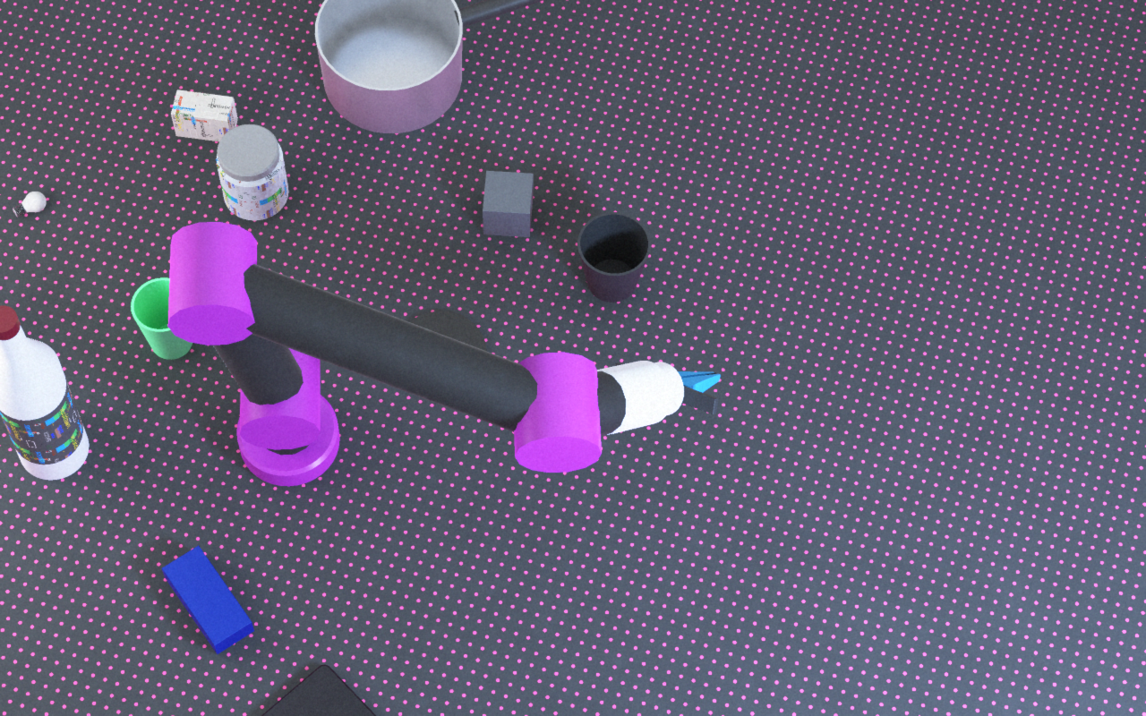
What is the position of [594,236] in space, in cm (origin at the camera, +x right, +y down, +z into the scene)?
(2.4, -13.6, 276.6)

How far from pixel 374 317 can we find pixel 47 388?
1.249 ft

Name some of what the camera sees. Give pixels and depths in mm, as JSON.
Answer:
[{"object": "bulb", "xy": [30, 203], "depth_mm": 2813}, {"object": "block", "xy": [508, 203], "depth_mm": 2786}]

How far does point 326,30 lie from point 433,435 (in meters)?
0.520

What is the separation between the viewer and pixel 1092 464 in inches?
106.65

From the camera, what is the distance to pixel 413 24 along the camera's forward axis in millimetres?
2955

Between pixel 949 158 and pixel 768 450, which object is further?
pixel 949 158

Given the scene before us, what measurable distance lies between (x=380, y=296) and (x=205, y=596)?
412mm

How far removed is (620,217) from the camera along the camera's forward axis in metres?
2.750

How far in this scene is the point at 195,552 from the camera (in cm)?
261.4

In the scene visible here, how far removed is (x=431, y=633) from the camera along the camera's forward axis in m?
2.606

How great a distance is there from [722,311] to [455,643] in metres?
0.496

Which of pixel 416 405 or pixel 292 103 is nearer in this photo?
pixel 416 405

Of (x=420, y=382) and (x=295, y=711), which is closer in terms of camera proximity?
(x=420, y=382)

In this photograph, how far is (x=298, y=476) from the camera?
2.659m

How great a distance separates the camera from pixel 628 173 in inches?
112.97

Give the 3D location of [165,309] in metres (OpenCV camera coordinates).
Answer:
(-0.453, -0.054, 2.741)

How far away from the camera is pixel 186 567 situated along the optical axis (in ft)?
8.550
